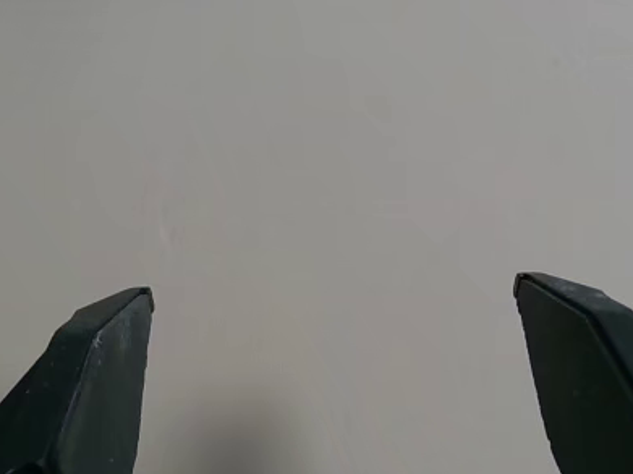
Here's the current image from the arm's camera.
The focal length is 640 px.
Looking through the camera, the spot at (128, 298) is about 11.5 cm away.
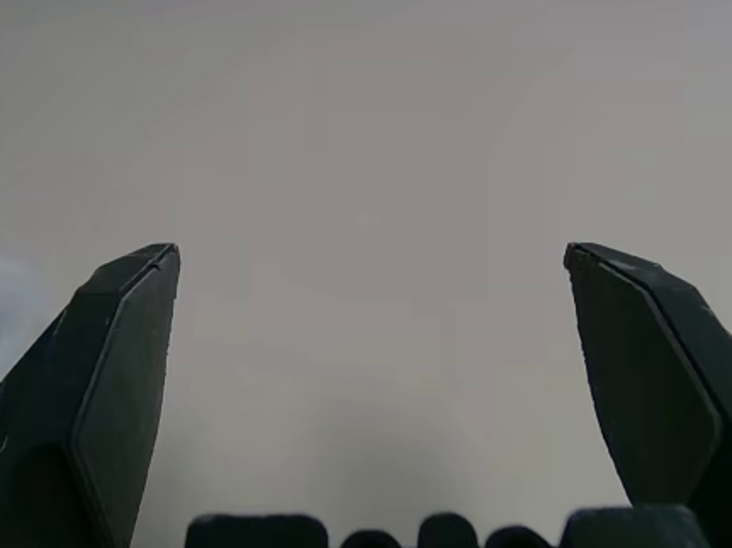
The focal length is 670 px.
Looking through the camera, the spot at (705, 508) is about 8.5 cm away.
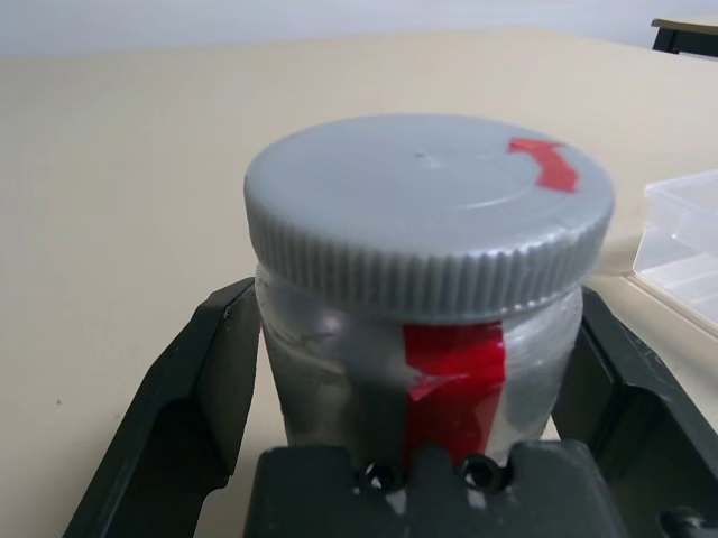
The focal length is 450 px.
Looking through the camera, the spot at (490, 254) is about 5.3 cm away.
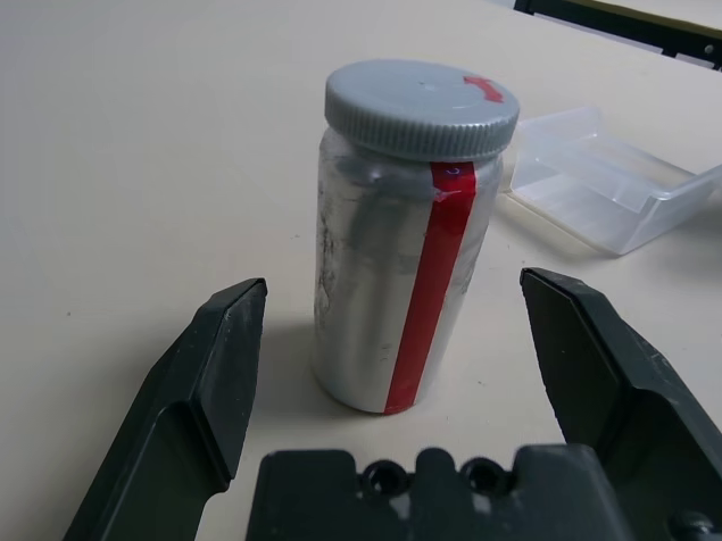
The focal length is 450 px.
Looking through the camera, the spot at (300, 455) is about 6.5 cm away.
